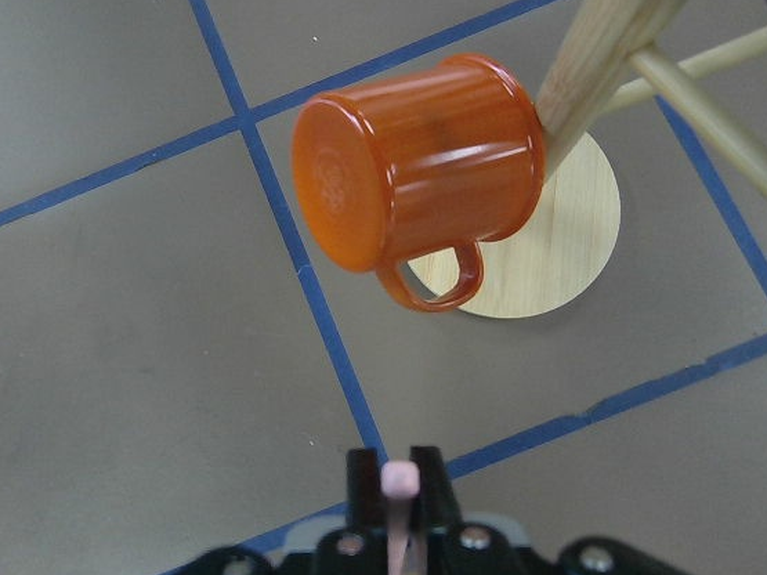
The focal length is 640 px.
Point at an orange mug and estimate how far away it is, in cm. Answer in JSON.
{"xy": [420, 163], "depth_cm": 21.2}
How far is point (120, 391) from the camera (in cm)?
38.0
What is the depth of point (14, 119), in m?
0.418
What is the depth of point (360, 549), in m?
0.111
